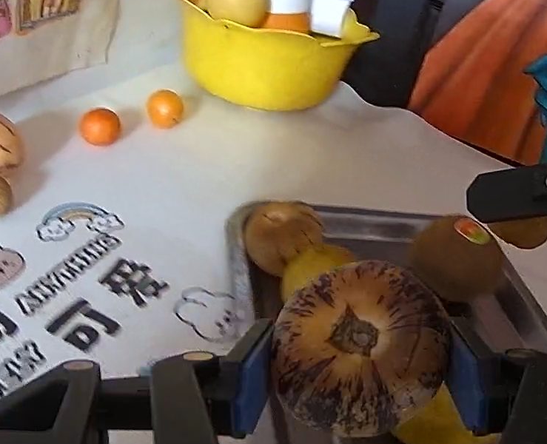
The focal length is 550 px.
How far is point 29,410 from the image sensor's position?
8.4cm

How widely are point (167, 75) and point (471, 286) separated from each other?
1.322ft

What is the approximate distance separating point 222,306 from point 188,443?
0.243 meters

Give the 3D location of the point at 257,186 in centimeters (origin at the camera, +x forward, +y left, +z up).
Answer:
(43.6, 1.3, 2.8)

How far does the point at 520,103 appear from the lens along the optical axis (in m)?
0.807

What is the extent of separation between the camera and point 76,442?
2.84 inches

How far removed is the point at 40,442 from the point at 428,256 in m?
0.308

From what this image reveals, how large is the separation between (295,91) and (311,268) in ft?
0.946

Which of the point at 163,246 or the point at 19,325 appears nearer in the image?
the point at 19,325

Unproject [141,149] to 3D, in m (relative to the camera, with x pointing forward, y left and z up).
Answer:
(0.444, 0.111, 0.058)

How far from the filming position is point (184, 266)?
0.338 meters

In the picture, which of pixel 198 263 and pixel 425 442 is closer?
pixel 425 442

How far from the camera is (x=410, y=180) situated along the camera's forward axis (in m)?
0.505

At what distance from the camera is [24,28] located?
385 mm

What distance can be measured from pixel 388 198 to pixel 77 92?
0.307 metres

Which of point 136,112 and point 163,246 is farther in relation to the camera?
point 136,112

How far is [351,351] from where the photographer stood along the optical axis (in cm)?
12.2

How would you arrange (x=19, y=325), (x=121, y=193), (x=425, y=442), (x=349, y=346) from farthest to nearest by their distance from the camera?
(x=121, y=193)
(x=19, y=325)
(x=425, y=442)
(x=349, y=346)

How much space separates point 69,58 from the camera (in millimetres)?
463

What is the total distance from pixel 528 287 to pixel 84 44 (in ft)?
1.440

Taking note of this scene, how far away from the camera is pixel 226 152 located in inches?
18.56

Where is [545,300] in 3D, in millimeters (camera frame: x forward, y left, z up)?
(373, -202, -61)

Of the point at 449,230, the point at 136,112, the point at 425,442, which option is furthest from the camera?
the point at 136,112
